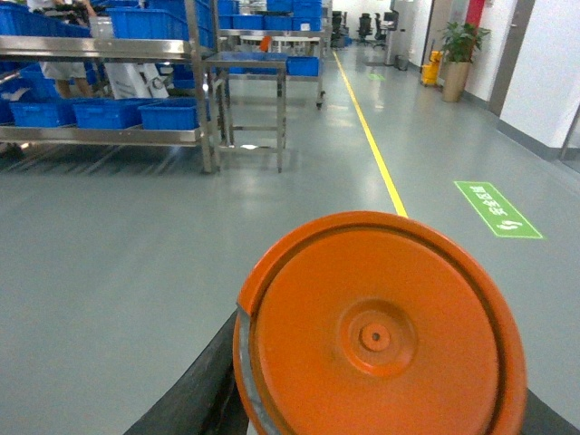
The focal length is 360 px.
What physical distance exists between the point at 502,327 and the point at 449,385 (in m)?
0.014

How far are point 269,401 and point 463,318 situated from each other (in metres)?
0.038

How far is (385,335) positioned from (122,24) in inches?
99.54

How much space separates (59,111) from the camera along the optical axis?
2.422m

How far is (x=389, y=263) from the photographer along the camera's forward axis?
0.221 feet

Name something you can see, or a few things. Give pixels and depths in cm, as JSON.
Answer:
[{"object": "round orange cap", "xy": [381, 331], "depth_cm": 6.7}]

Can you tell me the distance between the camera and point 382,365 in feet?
0.217

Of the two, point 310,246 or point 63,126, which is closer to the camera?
point 310,246

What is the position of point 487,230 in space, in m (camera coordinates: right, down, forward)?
(1.073, 0.028, 2.055)

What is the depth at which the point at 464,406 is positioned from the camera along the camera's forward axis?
63 millimetres

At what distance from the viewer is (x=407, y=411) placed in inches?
2.53

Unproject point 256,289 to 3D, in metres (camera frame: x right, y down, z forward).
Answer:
(-0.008, 0.012, 0.070)

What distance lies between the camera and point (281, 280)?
6.9 cm

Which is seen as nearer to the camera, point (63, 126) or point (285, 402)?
point (285, 402)

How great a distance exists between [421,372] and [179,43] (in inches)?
94.61

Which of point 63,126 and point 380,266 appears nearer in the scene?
point 380,266

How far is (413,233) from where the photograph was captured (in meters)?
0.068

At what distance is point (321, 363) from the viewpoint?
0.218ft
